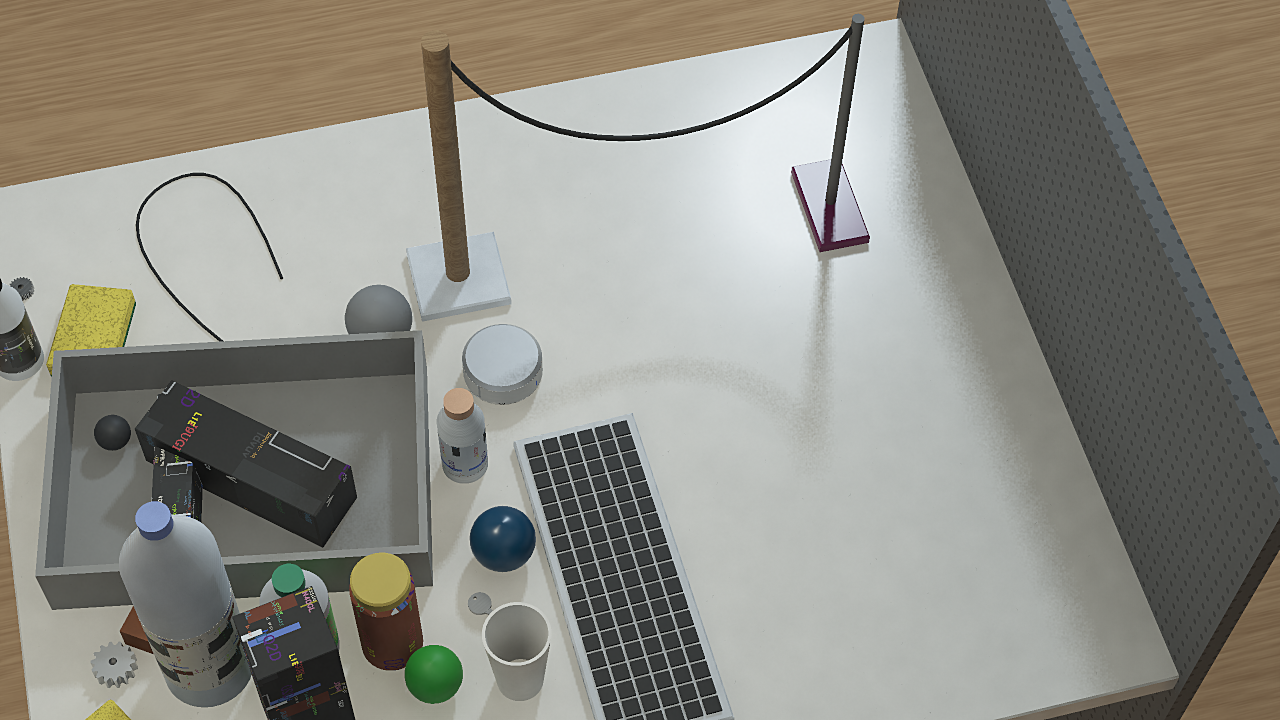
The cup @ (517, 643) — depth, in m? Answer in JSON.
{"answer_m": 2.08}

The bottle @ (462, 437) — depth, in m? Answer in JSON.
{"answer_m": 2.13}

The gear @ (23, 287) — depth, in m? Answer in JSON.
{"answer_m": 2.32}

The jar @ (385, 610) — depth, in m? Answer in JSON.
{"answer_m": 1.98}

The spot at pixel (224, 34) — depth, in m? Answer in JSON.
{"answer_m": 3.41}

The spot at pixel (893, 202) — depth, in m? Answer in JSON.
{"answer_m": 2.41}

how far is the cup @ (517, 643) from the jar @ (385, 610) in real life
Measure in m. Answer in JSON.
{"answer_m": 0.16}

